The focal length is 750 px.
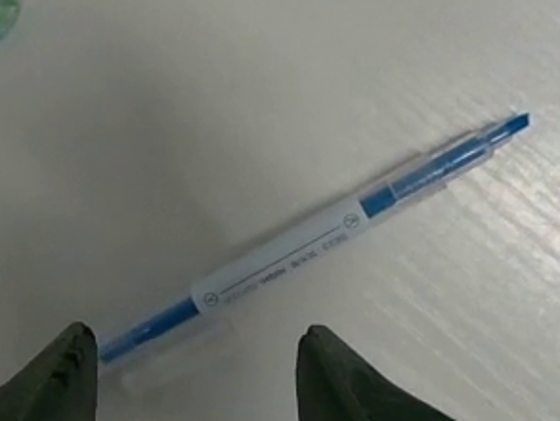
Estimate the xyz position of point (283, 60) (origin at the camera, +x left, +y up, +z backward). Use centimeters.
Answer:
(-0.1, 3.8, -19.1)

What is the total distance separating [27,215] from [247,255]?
6.0 cm

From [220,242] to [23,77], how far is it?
0.224 ft

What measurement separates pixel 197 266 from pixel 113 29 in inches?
2.57

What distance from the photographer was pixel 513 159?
18.9 cm

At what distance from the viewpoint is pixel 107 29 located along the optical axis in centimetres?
19.3

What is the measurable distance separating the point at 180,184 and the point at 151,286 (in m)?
0.028

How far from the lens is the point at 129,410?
19.9cm

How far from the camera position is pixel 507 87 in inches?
7.40

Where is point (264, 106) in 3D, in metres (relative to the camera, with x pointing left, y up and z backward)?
(0.004, 0.026, -0.192)

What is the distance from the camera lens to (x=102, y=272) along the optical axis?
197 millimetres

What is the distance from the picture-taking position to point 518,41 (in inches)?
7.37

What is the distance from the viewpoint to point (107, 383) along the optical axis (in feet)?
0.653

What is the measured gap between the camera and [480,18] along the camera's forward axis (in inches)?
7.37

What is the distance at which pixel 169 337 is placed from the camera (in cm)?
19.7

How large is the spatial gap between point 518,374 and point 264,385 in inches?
2.50

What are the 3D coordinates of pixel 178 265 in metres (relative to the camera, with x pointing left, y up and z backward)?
(0.027, -0.014, -0.196)

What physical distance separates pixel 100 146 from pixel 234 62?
0.041 metres
